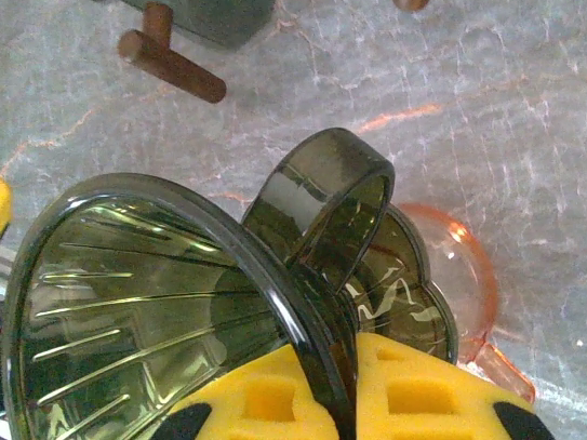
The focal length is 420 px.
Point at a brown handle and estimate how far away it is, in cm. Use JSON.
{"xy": [145, 49], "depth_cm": 23.8}
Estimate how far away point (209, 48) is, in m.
0.333
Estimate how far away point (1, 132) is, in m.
0.459
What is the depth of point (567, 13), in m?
0.227
